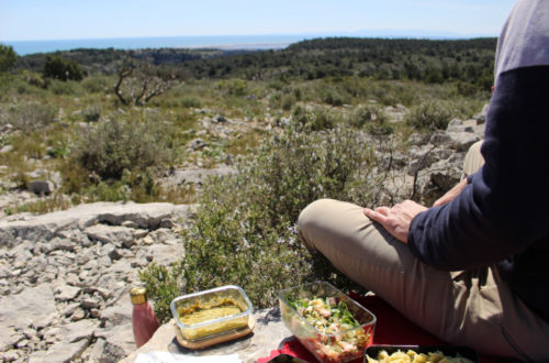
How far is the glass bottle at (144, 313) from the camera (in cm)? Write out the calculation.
Opposite edges: (136, 286), (147, 342)
True span ≈ 31.1 cm
Apparent span = √((147 − 136)² + (342 − 286)²) = 57 px
Focal length ≈ 430 px
Distance from the camera = focal length × true span / apparent span = 430 × 31.1 / 57 = 234.6 cm
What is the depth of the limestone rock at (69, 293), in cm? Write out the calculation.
Opposite edges: (55, 293), (79, 293)
True span ≈ 19.0 cm
Apparent span = 79 − 55 = 24 px
Distance from the camera = focal length × true span / apparent span = 430 × 19.0 / 24 = 340.4 cm
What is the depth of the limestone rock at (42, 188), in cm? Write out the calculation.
Opposite edges: (27, 187), (53, 187)
True span ≈ 36.5 cm
Apparent span = 53 − 27 = 26 px
Distance from the camera = focal length × true span / apparent span = 430 × 36.5 / 26 = 603.7 cm
